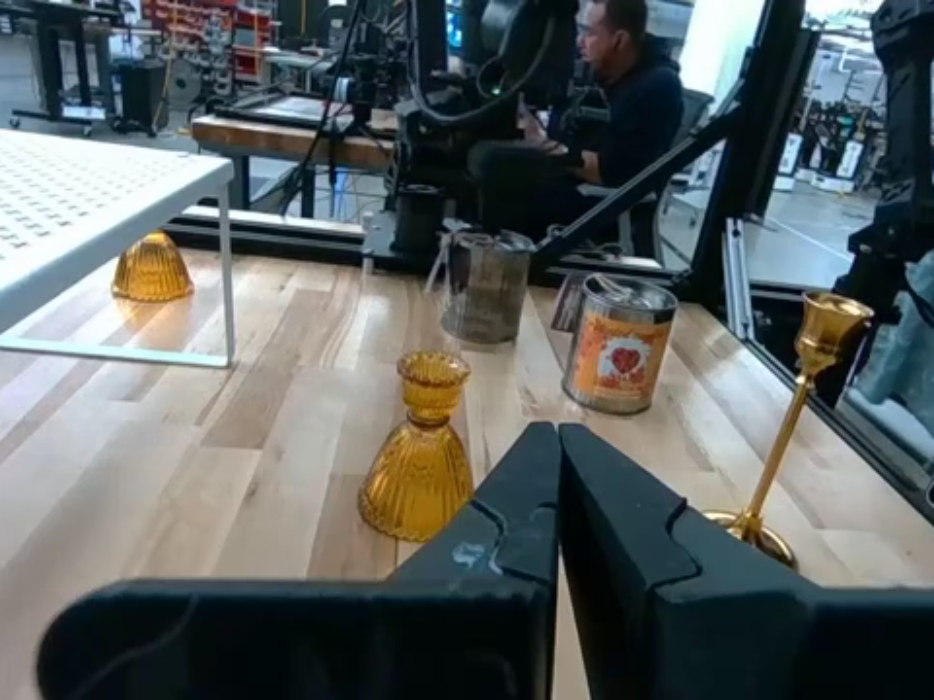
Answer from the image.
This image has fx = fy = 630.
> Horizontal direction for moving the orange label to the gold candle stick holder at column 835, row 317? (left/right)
right
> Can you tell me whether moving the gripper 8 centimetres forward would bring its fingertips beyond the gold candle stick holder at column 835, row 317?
no
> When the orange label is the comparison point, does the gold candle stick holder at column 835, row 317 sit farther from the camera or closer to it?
closer
